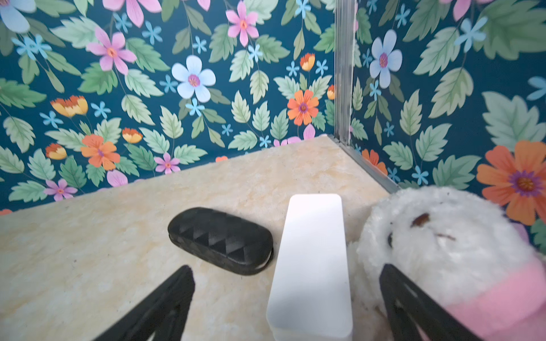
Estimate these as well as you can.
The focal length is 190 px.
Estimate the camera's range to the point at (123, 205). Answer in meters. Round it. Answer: Around 0.39 m.
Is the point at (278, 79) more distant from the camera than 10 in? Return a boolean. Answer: True
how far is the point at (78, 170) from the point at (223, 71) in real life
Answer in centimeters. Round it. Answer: 41 cm
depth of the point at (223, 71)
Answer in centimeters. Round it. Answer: Approximately 43 cm.
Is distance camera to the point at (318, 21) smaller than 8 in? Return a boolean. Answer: False
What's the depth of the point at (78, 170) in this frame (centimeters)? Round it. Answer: Around 45 cm.
